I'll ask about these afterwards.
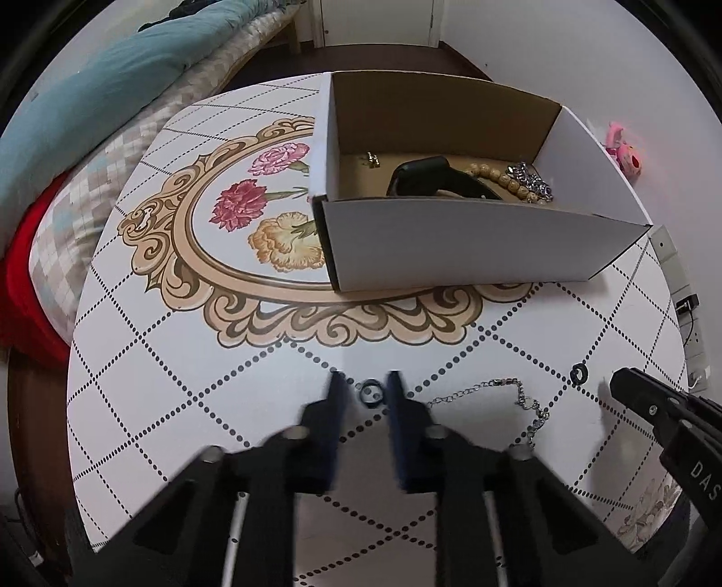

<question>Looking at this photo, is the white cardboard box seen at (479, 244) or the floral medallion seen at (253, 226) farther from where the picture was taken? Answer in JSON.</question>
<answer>{"estimate": "floral medallion"}</answer>
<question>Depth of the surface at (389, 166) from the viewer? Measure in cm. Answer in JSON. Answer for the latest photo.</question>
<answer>{"estimate_cm": 17.9}</answer>
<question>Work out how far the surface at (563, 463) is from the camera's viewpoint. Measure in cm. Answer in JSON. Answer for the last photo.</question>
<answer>{"estimate_cm": 10.8}</answer>
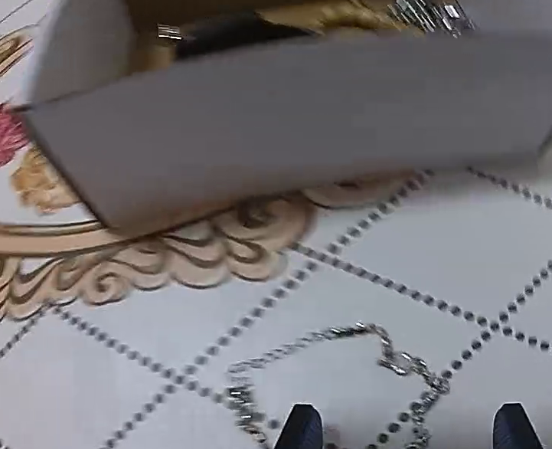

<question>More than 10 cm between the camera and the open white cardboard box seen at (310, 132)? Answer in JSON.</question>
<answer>{"estimate": true}</answer>
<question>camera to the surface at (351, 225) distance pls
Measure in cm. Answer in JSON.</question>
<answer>{"estimate_cm": 16.4}</answer>
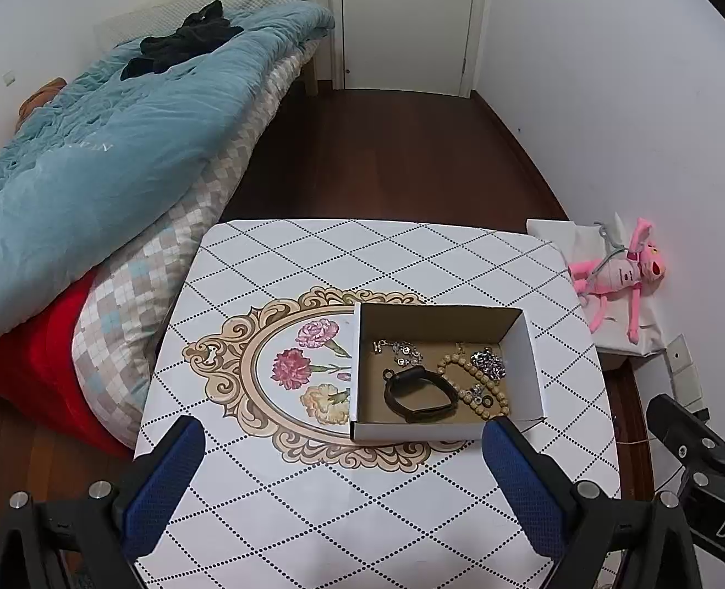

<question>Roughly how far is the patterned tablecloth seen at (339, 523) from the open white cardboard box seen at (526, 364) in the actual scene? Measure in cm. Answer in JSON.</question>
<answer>{"estimate_cm": 23.9}</answer>
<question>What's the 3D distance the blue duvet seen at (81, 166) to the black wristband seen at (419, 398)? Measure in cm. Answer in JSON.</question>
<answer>{"estimate_cm": 54.7}</answer>
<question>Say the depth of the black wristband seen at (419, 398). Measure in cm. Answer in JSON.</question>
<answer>{"estimate_cm": 33.7}</answer>
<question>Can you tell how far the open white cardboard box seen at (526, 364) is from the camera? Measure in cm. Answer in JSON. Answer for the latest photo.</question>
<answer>{"estimate_cm": 30.6}</answer>
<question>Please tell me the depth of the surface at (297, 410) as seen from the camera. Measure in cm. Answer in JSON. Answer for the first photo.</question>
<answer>{"estimate_cm": 12.4}</answer>
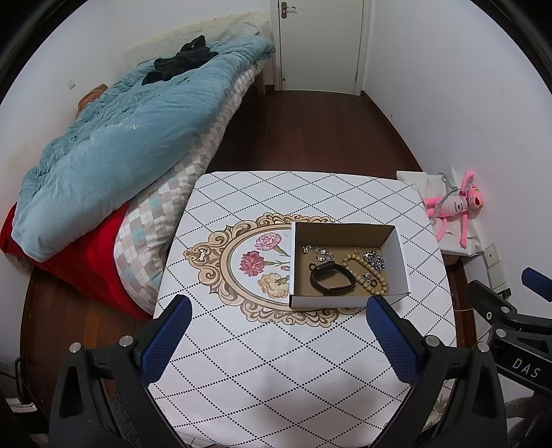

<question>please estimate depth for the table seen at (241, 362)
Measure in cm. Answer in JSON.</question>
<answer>{"estimate_cm": 27.6}</answer>
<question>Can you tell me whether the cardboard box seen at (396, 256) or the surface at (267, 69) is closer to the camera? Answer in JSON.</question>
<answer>{"estimate": "cardboard box seen at (396, 256)"}</answer>
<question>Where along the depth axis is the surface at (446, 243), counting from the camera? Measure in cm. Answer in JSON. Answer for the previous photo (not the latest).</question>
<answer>{"estimate_cm": 47.6}</answer>
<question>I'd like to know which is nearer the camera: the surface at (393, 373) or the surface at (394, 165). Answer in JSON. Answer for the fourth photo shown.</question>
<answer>{"estimate": "surface at (393, 373)"}</answer>
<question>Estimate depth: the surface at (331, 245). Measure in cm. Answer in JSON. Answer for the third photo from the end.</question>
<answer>{"estimate_cm": 16.2}</answer>
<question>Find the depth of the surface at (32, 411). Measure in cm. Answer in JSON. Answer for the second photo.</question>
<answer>{"estimate_cm": 14.7}</answer>
